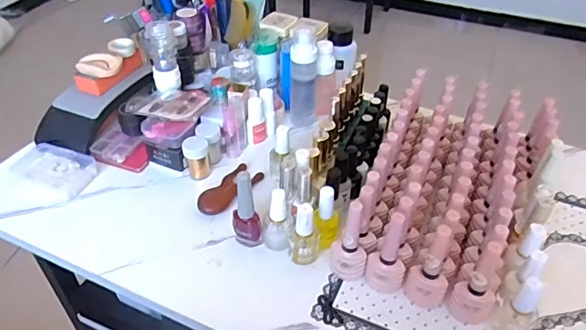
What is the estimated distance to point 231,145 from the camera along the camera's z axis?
0.61m

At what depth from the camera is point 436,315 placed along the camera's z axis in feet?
1.49

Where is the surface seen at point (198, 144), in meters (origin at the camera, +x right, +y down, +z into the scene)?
(-0.114, -0.024, 0.567)

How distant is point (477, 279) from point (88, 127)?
1.575 feet

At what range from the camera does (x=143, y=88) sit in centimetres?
63.2

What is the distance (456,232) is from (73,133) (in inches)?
18.50

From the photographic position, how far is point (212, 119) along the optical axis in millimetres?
592

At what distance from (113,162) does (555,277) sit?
520 mm

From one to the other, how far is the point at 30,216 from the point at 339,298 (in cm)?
37.9

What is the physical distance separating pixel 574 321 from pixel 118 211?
51.9cm

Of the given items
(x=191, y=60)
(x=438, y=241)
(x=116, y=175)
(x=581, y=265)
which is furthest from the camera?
(x=191, y=60)

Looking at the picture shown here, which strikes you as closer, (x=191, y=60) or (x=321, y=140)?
(x=321, y=140)

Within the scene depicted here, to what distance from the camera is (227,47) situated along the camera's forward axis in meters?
0.70

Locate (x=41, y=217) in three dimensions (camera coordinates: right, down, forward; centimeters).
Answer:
(-30.2, 6.3, 56.6)

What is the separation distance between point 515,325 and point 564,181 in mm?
365

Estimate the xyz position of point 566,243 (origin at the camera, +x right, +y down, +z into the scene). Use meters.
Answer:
(0.301, 0.086, 0.519)

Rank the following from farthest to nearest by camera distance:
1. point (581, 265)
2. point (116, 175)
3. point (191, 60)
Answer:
point (191, 60) > point (116, 175) > point (581, 265)

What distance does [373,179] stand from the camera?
44.8cm

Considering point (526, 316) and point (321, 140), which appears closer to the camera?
point (526, 316)

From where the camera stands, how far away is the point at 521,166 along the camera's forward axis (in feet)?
1.83

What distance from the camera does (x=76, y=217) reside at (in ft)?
1.90

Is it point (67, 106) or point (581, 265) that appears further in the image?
point (67, 106)

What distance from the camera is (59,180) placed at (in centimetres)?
57.2
